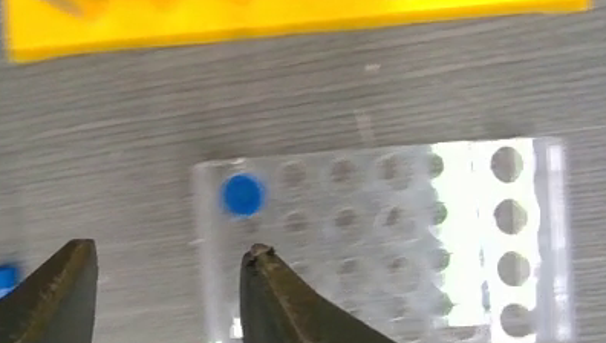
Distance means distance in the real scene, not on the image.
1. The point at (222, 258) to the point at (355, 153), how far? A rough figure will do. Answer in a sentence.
It's about 3 inches.
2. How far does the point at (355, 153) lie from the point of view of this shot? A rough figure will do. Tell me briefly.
Approximately 11 inches.
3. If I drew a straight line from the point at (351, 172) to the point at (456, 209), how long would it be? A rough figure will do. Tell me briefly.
~2 inches
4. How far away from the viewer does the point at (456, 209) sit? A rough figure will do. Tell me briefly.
Around 11 inches.
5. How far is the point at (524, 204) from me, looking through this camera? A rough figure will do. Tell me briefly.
11 inches, roughly.
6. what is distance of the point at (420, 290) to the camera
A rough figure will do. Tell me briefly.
Close to 11 inches.
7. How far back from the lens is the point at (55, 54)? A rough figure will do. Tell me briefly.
Somewhere near 11 inches.
